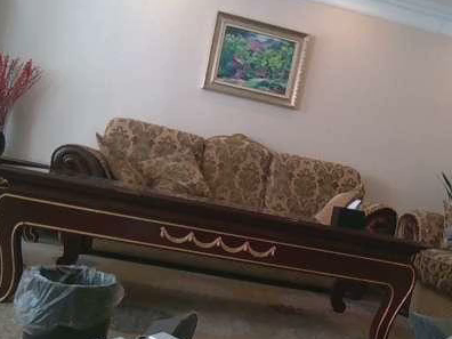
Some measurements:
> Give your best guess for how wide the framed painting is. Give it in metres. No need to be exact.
0.8 meters.
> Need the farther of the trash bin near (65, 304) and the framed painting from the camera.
The framed painting.
